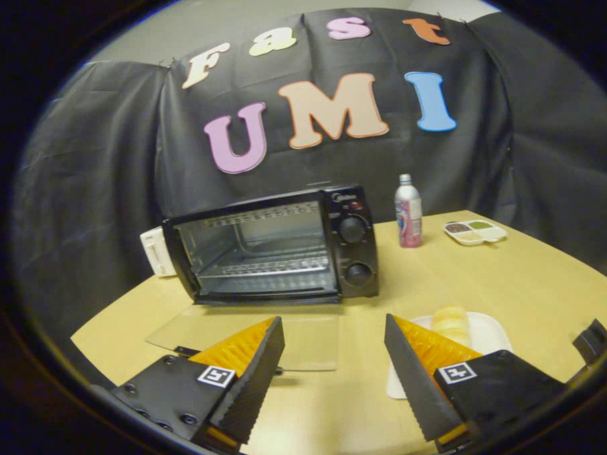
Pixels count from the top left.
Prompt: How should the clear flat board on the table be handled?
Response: Grip it gently by an edge and keep it level so that anything on it doesn't slide off.

Prompt: does the surface at (441, 172) sit further than 40 cm away from the lens
Yes or no?
Response: yes

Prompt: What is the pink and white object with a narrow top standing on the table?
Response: A bottle

Prompt: The toaster oven @ (279, 248) or the surface at (221, 199), which one's closer?
Response: the toaster oven @ (279, 248)

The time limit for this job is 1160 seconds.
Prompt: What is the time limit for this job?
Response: 1160 seconds

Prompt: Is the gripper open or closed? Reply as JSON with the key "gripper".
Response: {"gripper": "open"}

